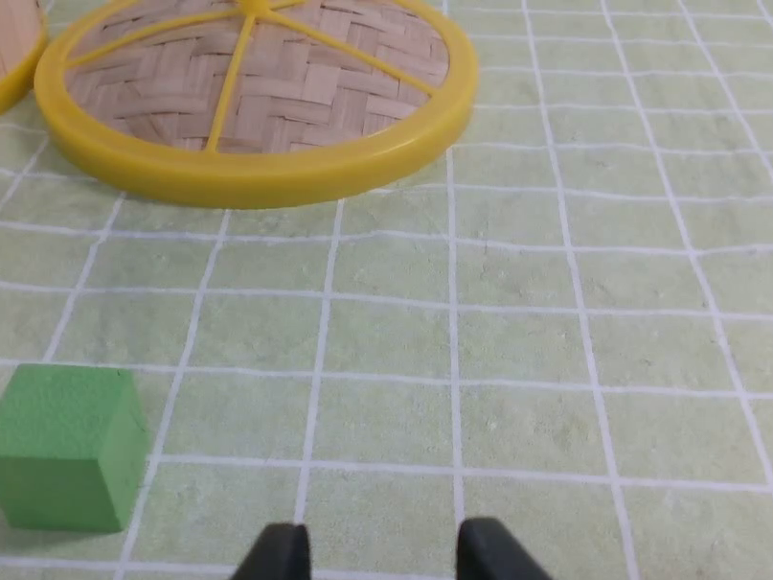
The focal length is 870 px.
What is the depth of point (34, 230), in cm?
36.8
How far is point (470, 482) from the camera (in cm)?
27.3
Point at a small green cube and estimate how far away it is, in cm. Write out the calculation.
Pixel: (62, 447)
Opposite edges: (58, 530), (67, 365)
Span in the image = √((67 − 58)² + (530 − 365)²) = 165 px
True span ≈ 4.9 cm
Distance from the camera = focal length × true span / span in the image = 870 × 4.9 / 165 = 25.8 cm
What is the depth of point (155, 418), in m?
0.292
